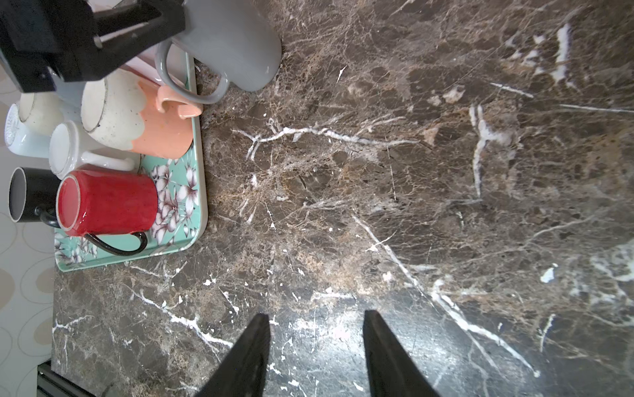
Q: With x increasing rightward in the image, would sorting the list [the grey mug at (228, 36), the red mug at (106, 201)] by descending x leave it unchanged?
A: yes
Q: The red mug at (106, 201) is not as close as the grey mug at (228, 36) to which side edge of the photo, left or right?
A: right
